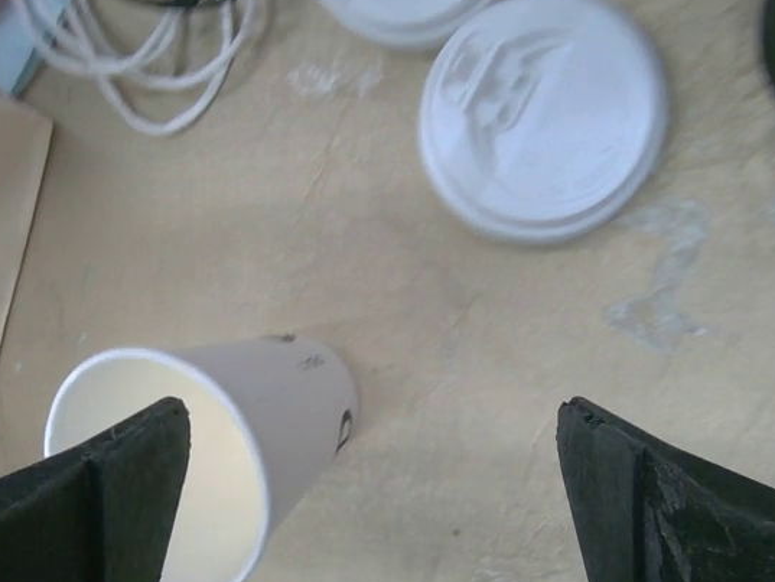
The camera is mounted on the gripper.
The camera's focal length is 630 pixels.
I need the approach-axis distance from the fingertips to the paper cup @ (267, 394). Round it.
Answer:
4 centimetres.
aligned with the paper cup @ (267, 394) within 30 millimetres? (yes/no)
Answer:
No.
